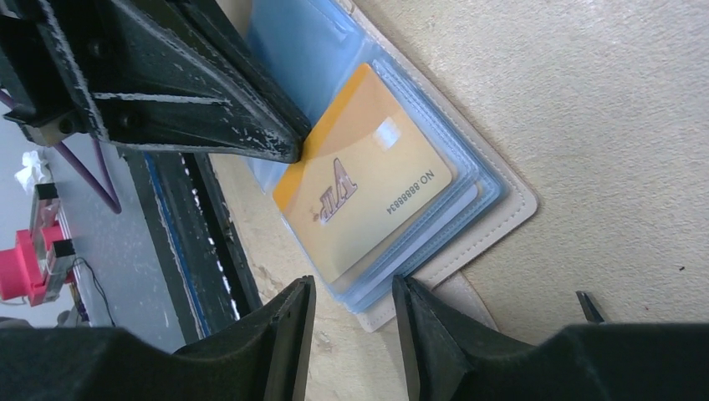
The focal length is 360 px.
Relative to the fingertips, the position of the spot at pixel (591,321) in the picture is lower.
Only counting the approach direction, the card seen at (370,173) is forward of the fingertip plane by 2.3 centimetres.
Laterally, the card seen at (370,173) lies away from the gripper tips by 0.6 centimetres to the right.
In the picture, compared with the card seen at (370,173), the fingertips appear lower.
